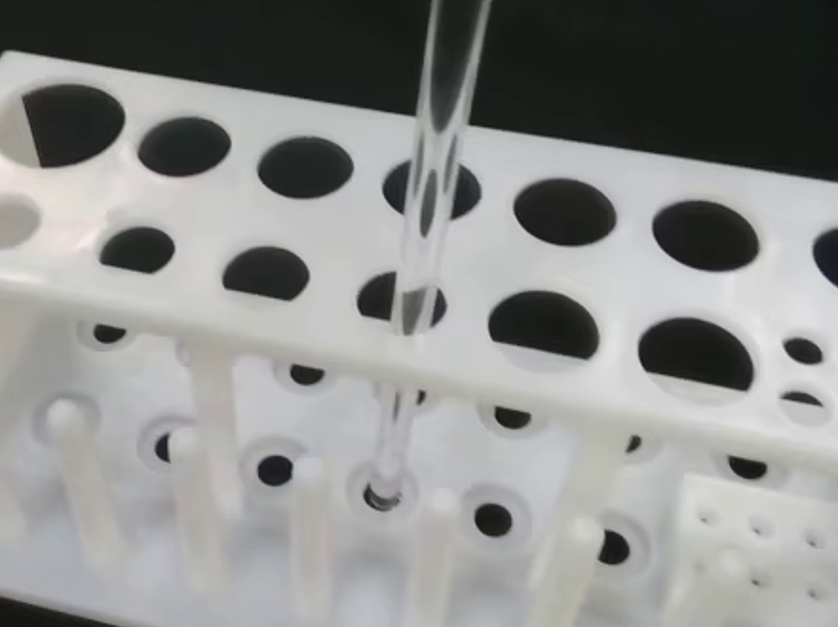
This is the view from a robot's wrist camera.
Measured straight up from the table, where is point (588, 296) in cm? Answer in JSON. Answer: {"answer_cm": 8.8}
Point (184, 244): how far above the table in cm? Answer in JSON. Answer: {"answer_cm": 8.8}
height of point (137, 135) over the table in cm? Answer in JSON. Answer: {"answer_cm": 8.7}
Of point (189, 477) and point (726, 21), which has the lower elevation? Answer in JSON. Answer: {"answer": "point (726, 21)"}
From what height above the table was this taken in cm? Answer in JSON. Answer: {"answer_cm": 27.3}
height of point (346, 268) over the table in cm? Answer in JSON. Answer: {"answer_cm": 8.8}
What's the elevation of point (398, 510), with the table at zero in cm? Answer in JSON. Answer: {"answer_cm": 0.0}
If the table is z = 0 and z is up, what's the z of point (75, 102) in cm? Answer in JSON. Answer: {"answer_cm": 8.1}
